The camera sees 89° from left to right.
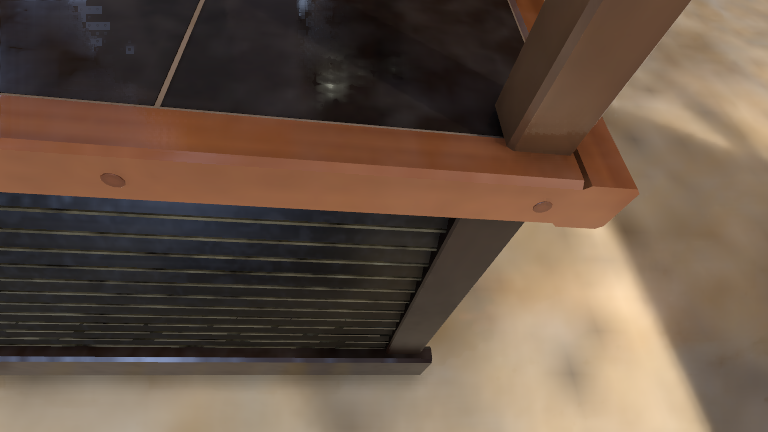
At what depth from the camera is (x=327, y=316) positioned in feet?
2.390

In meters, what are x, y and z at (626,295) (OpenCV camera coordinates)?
(0.763, 0.250, 1.246)

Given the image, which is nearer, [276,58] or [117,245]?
[276,58]

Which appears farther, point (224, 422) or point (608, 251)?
point (608, 251)

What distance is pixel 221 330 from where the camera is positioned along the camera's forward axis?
775mm

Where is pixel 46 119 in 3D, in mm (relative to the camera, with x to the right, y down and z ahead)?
(-256, -73, 300)

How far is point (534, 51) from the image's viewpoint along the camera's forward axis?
1.042 feet

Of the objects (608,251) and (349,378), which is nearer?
(349,378)

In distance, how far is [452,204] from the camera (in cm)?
36.2

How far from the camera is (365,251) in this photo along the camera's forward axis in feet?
1.774

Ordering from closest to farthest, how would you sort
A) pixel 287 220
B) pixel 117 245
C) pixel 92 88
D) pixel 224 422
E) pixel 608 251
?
pixel 92 88 < pixel 287 220 < pixel 117 245 < pixel 224 422 < pixel 608 251

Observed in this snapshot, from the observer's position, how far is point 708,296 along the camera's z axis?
1290 mm

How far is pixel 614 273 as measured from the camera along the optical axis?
1286 mm

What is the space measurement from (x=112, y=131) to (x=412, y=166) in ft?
0.768

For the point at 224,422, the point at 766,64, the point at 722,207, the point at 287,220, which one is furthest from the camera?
the point at 766,64

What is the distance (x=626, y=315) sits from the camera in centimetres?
120.5

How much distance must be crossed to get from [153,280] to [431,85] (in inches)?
19.00

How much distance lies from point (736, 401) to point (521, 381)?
2.055 ft

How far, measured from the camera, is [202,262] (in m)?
0.549

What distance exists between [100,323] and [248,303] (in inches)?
11.26

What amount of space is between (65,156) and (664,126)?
2141mm

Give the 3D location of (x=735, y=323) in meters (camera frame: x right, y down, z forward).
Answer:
(1.107, 0.339, 1.247)

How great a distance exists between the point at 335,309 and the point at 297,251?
20.3 cm
